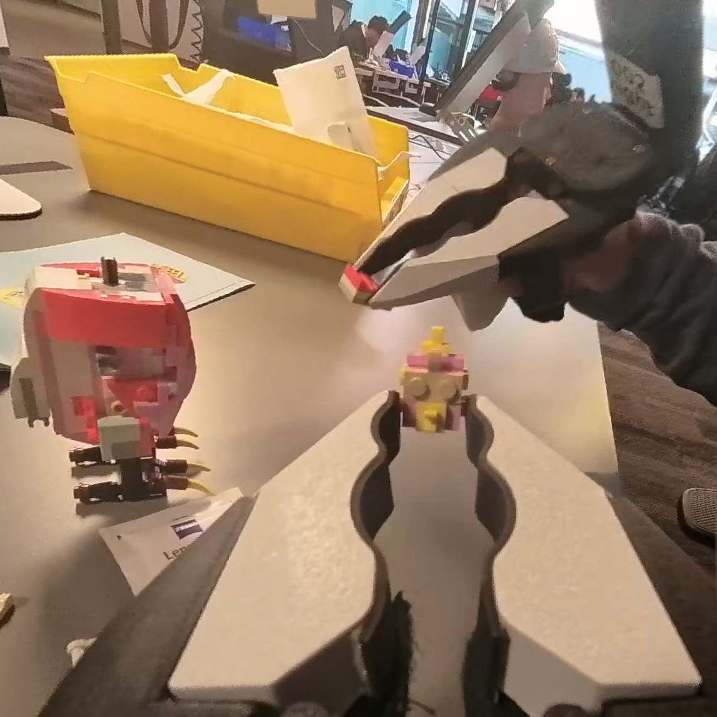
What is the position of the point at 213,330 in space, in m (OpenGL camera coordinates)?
(-0.091, 0.014, -0.364)

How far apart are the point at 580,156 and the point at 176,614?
10.49 inches

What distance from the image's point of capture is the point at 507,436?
0.108 m

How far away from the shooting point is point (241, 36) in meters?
3.194

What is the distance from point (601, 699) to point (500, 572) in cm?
2.3

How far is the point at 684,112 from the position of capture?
23.9cm

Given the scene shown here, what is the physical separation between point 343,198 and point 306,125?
0.187 meters

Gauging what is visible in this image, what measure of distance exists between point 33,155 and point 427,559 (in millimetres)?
623

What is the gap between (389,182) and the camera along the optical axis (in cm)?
63.3

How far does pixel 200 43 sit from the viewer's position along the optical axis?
3.491m

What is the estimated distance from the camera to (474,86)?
1.124m

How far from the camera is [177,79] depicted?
69.4 cm

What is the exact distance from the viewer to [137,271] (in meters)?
0.205

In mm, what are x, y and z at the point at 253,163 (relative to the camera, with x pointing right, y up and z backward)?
(-85, 167, -512)

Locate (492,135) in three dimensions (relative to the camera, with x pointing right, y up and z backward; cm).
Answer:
(7.5, 11.7, -28.9)

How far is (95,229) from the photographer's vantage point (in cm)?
48.5
